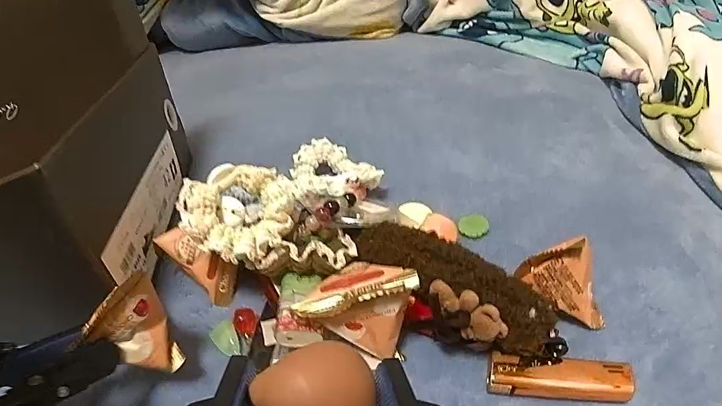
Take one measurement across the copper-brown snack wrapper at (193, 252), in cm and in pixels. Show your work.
Real size: about 5.5 cm
Endpoints: (171, 229), (233, 293)
Apparent size = sqrt((233 - 171)^2 + (293 - 229)^2) = 89 px
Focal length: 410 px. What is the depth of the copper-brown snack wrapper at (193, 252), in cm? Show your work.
Distance from the camera = focal length * real size / apparent size = 410 * 5.5 / 89 = 25.3 cm
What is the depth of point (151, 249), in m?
0.26
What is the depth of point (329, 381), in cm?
10.1
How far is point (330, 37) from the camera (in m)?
0.58
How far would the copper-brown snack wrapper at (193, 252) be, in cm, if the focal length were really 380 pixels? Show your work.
Distance from the camera = focal length * real size / apparent size = 380 * 5.5 / 89 = 23.5 cm
